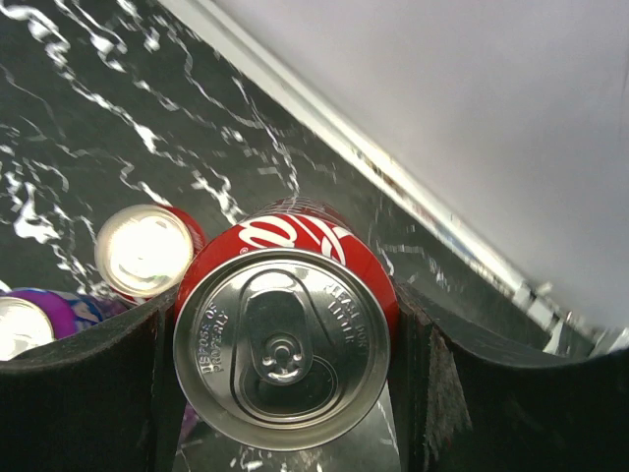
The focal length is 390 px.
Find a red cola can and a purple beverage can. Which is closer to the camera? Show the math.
Red cola can: at (287, 310), depth ≈ 9.9 cm
Purple beverage can: at (37, 317), depth ≈ 21.4 cm
Comparison: 9.9 < 21.4
Answer: red cola can
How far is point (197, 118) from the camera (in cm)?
36.4
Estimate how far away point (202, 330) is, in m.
0.100
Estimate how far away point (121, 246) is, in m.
0.224
